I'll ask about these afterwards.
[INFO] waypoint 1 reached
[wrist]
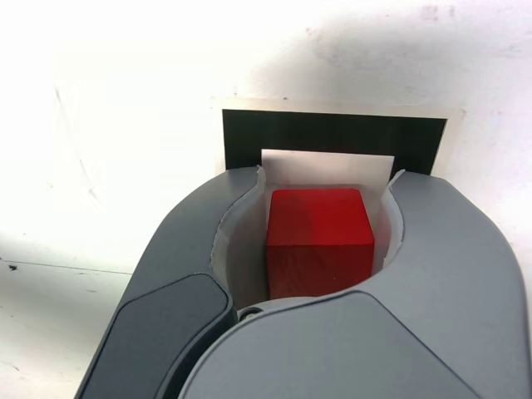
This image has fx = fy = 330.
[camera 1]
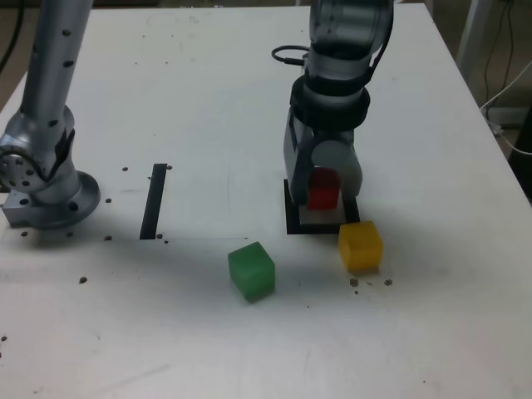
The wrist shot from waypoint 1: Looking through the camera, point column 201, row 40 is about 5.2 in away.
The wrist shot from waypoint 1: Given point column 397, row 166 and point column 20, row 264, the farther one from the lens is point column 20, row 264.
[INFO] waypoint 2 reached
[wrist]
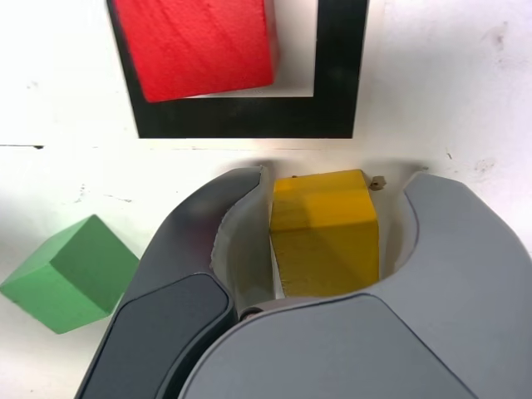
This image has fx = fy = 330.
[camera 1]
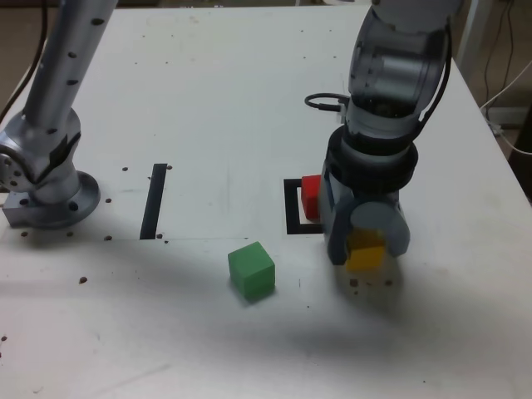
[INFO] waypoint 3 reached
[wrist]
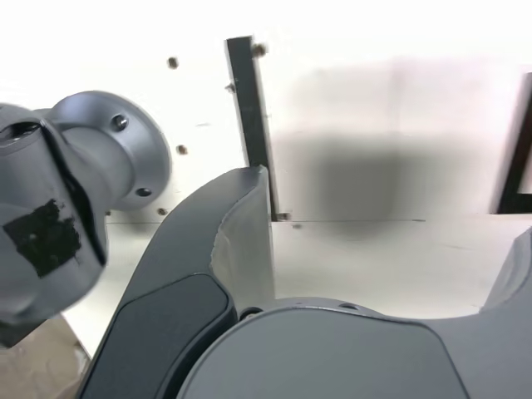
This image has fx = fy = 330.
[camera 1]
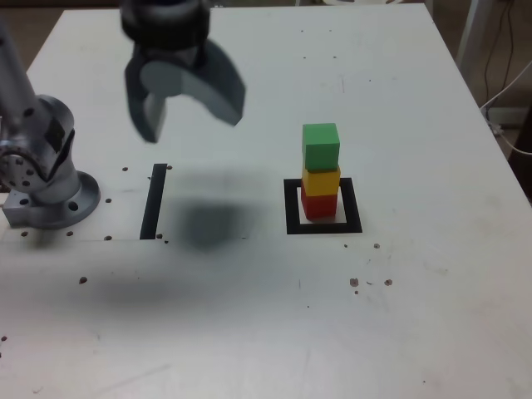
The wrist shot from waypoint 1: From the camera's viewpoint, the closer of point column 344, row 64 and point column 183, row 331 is point column 183, row 331.
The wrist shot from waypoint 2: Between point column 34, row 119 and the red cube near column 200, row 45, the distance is 4.2 in.
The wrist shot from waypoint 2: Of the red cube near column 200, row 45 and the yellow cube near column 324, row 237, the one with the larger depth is the yellow cube.
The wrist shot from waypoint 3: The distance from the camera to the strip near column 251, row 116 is 9.6 in.
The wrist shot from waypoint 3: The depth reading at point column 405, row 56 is 8.1 in.
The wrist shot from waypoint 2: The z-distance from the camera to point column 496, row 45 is 4.6 in.
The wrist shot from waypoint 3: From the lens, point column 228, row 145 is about 10.2 in away.
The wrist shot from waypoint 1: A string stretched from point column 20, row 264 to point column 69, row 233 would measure 2.2 in.
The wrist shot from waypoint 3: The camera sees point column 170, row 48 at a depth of 8.9 in.
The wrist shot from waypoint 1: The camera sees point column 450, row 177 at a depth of 5.9 in.
